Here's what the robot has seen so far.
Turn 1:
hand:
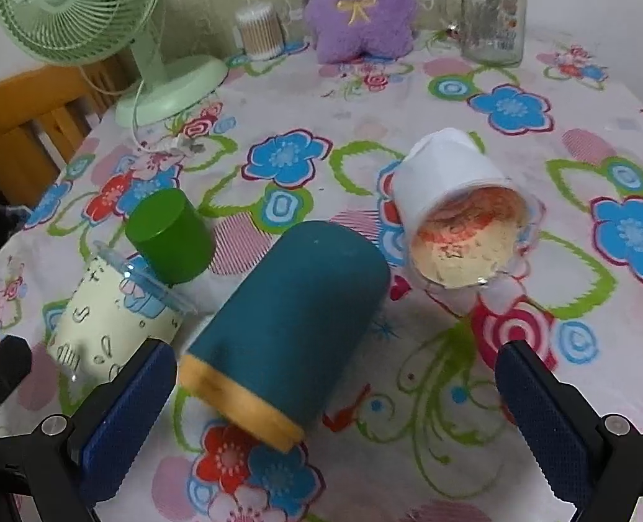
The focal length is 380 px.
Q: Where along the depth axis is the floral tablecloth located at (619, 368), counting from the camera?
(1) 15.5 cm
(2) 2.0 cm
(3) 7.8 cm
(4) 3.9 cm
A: 1
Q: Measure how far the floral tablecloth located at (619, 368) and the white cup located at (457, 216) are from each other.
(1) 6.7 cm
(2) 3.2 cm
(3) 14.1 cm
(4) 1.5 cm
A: 3
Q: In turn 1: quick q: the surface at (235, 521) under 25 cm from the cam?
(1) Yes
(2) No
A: 1
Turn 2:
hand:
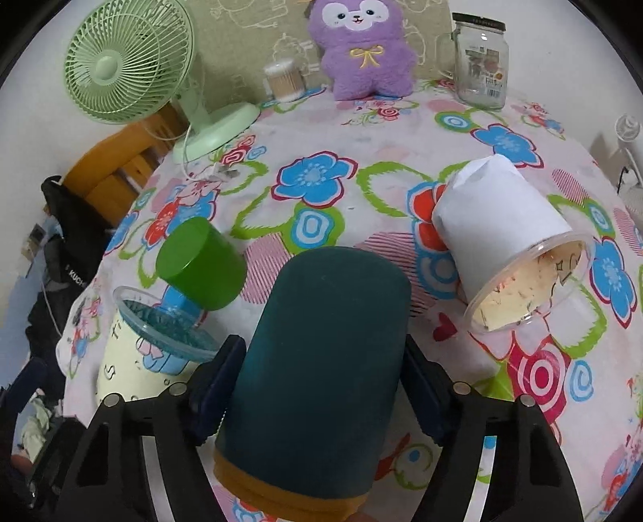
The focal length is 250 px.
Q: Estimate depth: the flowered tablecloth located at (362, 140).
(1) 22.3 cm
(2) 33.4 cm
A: 1
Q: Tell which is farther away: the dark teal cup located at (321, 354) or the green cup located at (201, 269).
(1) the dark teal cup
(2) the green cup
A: 2
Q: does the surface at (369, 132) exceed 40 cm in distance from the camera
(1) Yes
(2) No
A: 2
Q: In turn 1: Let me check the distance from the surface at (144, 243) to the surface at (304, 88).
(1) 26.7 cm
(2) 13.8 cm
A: 1
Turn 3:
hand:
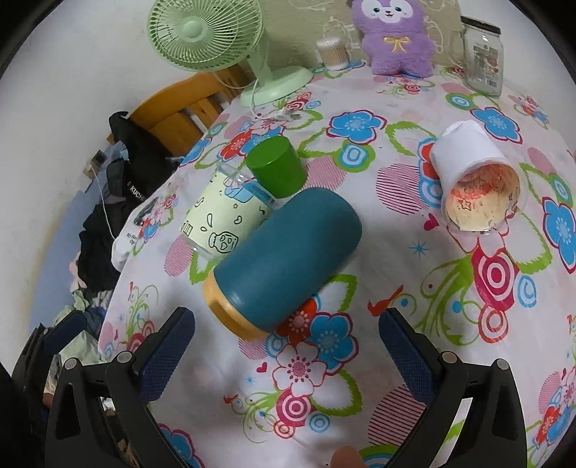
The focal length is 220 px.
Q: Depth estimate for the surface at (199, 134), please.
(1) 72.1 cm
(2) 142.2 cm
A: 1
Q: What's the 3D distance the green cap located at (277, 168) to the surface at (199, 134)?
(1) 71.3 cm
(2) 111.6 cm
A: 1
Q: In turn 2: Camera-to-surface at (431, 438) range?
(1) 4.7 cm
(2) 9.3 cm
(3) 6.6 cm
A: 2
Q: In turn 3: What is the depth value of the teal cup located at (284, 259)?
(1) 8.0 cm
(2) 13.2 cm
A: 2
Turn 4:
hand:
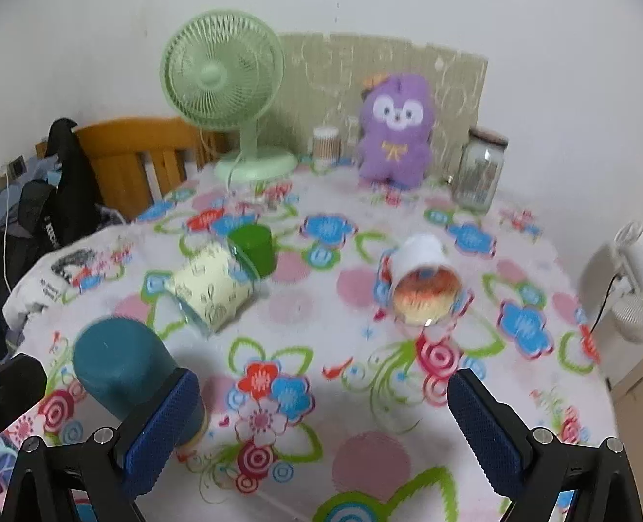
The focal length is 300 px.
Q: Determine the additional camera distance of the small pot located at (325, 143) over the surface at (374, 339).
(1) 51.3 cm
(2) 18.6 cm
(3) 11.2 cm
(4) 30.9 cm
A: 4
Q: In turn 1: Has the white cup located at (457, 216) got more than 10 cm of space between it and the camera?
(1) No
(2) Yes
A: 2
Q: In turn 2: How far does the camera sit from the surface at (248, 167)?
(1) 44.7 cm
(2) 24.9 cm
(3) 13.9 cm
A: 2
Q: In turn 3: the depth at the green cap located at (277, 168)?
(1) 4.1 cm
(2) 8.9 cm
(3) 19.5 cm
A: 3
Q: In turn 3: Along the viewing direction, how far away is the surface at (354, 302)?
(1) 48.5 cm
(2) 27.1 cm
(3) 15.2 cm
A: 3
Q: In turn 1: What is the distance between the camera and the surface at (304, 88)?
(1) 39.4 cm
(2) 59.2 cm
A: 1
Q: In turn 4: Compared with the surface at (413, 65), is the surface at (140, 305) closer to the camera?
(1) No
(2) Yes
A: 2
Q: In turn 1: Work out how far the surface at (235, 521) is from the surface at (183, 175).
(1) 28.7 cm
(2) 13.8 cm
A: 1
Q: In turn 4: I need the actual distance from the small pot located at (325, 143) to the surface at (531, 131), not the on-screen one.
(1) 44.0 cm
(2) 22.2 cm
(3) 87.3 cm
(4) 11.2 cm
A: 1
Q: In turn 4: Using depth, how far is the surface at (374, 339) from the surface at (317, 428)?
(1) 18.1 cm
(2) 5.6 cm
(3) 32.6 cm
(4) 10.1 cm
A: 4
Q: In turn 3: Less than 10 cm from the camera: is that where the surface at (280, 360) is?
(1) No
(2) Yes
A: 1
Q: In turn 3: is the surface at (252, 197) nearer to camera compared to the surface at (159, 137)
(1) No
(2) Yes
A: 2
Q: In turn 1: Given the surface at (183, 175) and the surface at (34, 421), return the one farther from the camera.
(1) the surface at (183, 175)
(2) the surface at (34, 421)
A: 1
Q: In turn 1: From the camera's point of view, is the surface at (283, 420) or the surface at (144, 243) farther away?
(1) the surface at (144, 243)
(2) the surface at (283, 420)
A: 1
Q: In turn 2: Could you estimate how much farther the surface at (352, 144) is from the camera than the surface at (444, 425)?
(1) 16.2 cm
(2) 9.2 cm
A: 1
